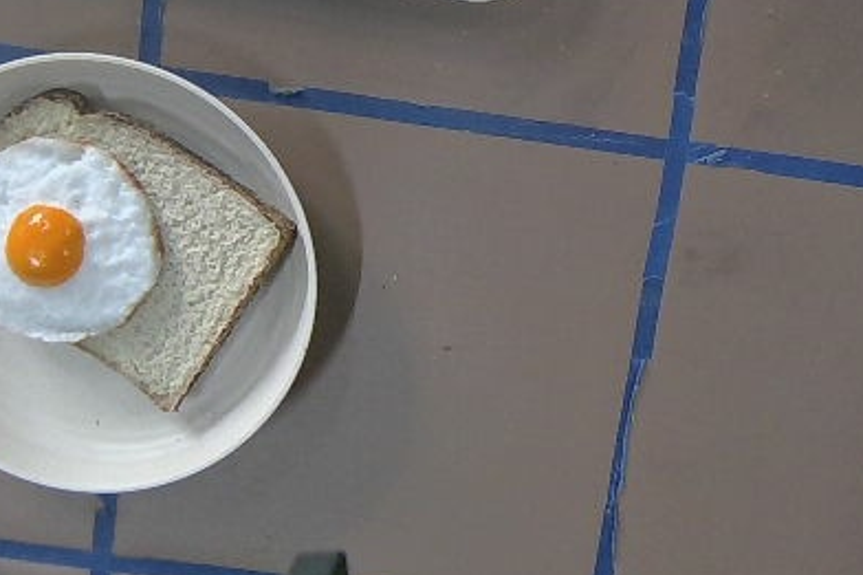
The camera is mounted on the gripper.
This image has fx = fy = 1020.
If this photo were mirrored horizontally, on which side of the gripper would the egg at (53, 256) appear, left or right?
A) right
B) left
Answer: A
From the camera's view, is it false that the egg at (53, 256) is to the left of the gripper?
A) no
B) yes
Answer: A
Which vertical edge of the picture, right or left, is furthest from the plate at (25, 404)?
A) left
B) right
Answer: B
